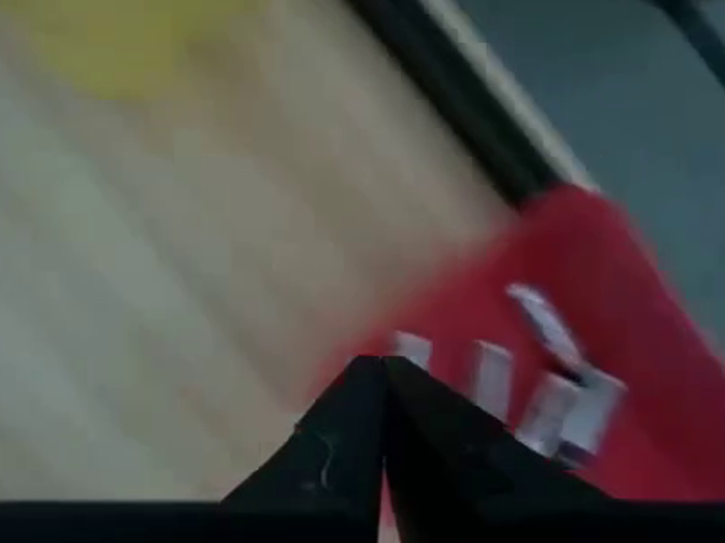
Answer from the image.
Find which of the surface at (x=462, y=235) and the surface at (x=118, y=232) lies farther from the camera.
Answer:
The surface at (x=462, y=235), it's more distant.
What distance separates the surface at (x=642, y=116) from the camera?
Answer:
124.8 cm or so.
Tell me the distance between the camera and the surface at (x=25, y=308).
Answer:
21.7 cm, roughly.
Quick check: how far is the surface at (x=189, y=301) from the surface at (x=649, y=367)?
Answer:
My estimate is 19.2 cm.
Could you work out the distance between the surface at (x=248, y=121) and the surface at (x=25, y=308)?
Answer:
About 11.8 cm.
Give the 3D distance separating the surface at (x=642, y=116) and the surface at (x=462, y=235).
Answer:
Straight line: 116.3 cm.
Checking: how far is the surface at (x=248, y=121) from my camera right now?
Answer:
Somewhere near 24.4 cm.
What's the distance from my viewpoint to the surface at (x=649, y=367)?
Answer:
Its depth is about 24.8 cm.
